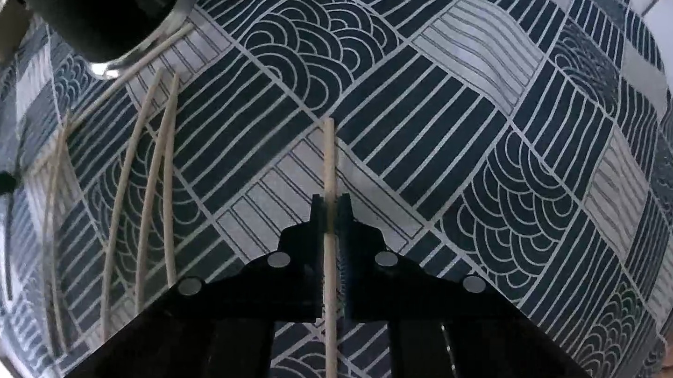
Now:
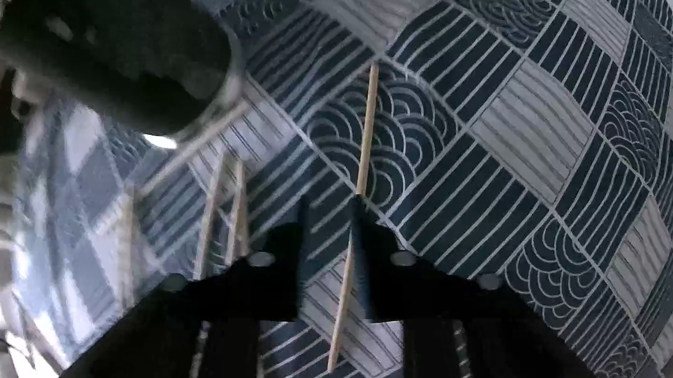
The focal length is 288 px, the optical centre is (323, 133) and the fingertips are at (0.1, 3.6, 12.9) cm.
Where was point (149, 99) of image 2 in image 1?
[101, 2]
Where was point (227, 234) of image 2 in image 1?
[152, 150]
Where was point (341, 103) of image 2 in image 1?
[279, 15]
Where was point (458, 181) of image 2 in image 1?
[402, 87]
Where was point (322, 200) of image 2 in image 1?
[252, 103]
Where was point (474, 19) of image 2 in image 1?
out of view
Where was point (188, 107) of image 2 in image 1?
[136, 22]
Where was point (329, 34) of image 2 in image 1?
out of view
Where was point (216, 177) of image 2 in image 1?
[149, 93]
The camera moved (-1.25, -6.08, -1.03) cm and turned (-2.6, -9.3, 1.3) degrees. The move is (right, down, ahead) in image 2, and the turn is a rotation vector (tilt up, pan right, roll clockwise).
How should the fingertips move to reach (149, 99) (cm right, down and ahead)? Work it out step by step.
In image 1: (101, 2)
Lens distortion: too large to triangulate
Estimated depth ~ 14.6 cm
Right of the camera ~ -10.2 cm
Down from the camera ~ -2.0 cm
From the fingertips = (right, down, depth) - fingertips = (-10.2, -2.0, 14.6) - (0.1, 3.6, 12.9) = (-10.3, -5.6, 1.7) cm
Between the fingers? no
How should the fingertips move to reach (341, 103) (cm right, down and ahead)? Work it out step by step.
In image 1: (279, 15)
Lens distortion: small
Corrected for the turn = (279, 15) rotated by (2.6, 9.3, -1.3) degrees = (323, 2)
Shift in y = 2 - 103 = -101 px
Pixels from centre = 2 - 133 = -131 px
Depth = (focal length * move down - pixels from centre * move ahead) / shift = (288 * (-6.08) - (-131) * (-1.03)) / (-101) = (-1751.04 - 134.93) / (-101) = -1885.97 / (-101) = 18.7 cm
Right of the camera = (x - centre x) * depth / focal length = (341 - 323) * 18.7 / 288 = 1.2 cm
Down from the camera = (y - centre y) * depth / focal length = (103 - 133) * 18.7 / 288 = -1.9 cm
From the fingertips = (right, down, depth) - fingertips = (1.2, -1.9, 18.7) - (0.1, 3.6, 12.9) = (1.1, -5.5, 5.8) cm
Between the fingers? no
